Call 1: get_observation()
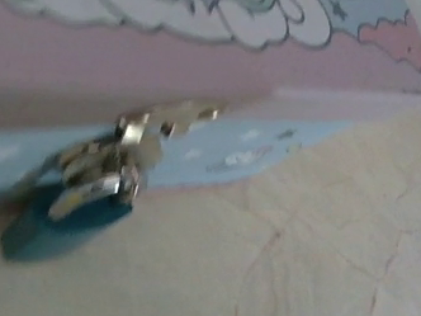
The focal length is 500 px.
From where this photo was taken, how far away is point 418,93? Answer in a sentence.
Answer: The camera is separated from point 418,93 by 5.0 inches.
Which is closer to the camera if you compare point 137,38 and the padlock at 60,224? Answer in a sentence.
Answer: From the camera's viewpoint, the closer of point 137,38 and the padlock at 60,224 is point 137,38.
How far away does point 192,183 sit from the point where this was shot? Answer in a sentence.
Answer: Point 192,183 lies at roughly 6.4 inches from the camera.
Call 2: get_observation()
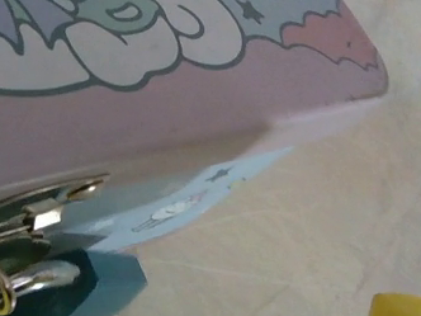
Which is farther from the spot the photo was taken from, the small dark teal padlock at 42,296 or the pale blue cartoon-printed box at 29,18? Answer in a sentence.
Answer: Between the pale blue cartoon-printed box at 29,18 and the small dark teal padlock at 42,296, the one that lies farther from the camera is the small dark teal padlock.
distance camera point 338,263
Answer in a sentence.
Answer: The depth of point 338,263 is 7.4 inches.
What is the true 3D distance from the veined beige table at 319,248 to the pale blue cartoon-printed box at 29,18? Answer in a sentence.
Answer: In the real scene, the veined beige table at 319,248 and the pale blue cartoon-printed box at 29,18 are separated by 6.1 inches, point to point.
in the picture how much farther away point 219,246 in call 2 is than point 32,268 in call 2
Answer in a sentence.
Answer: Subtracting the depth of point 32,268 in call 2 from that of point 219,246 in call 2 gives 3.4 inches.
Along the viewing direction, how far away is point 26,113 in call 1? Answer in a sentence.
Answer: The z-distance from the camera to point 26,113 in call 1 is 2.6 inches.
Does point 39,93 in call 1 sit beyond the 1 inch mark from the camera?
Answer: yes
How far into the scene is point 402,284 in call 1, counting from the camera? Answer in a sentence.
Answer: The depth of point 402,284 in call 1 is 8.8 inches.
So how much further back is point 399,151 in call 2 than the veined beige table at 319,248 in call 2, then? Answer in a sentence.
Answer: Compared with the veined beige table at 319,248 in call 2, point 399,151 in call 2 is farther from the lens by 3.0 inches.
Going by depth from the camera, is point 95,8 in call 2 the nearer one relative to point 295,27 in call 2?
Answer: yes
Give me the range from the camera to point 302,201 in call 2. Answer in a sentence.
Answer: Point 302,201 in call 2 appears at a camera distance of 7.6 inches.
